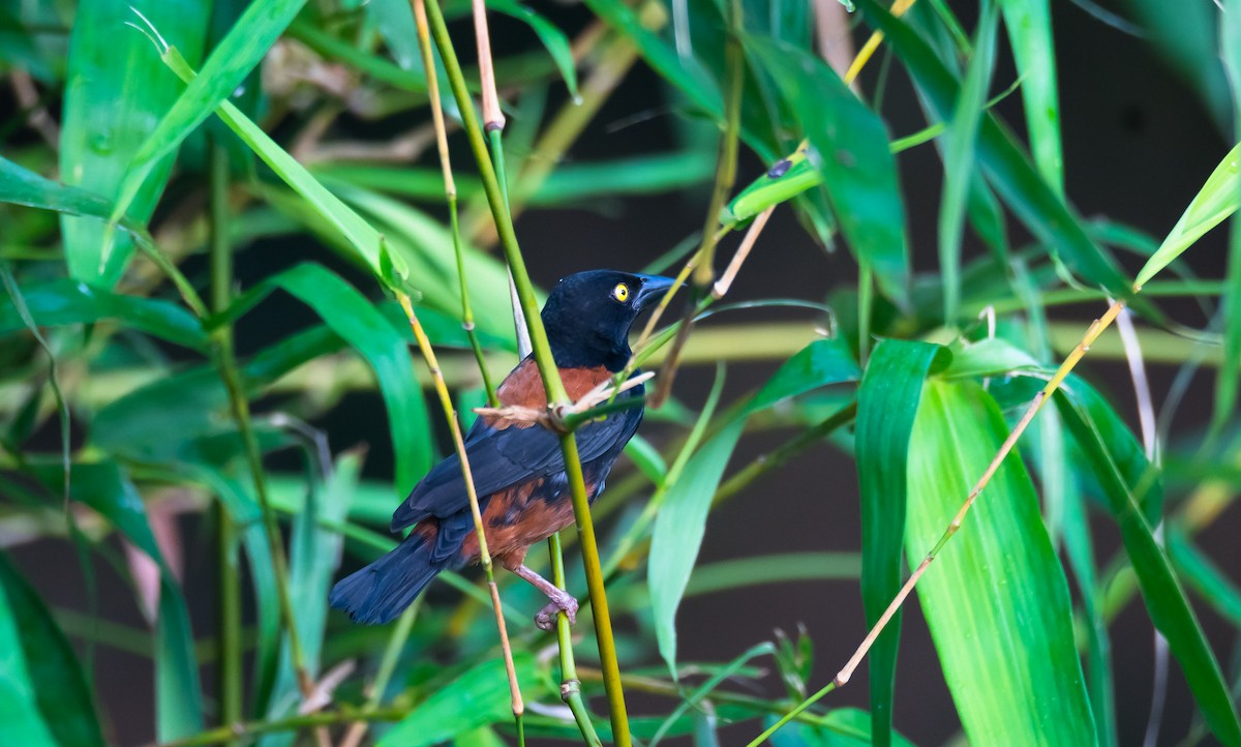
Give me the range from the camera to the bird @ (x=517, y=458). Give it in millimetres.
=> The depth of the bird @ (x=517, y=458) is 491mm.
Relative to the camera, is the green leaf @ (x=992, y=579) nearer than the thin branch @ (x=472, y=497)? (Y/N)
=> N.
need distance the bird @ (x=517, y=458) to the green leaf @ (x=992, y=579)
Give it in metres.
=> distance from the bird @ (x=517, y=458) to the green leaf @ (x=992, y=579) is roughly 0.156m
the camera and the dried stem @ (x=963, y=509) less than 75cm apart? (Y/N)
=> Y.
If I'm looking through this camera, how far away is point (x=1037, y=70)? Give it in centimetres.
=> In this image, the depth of point (x=1037, y=70) is roughly 52.9cm.
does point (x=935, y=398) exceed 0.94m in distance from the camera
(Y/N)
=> N.
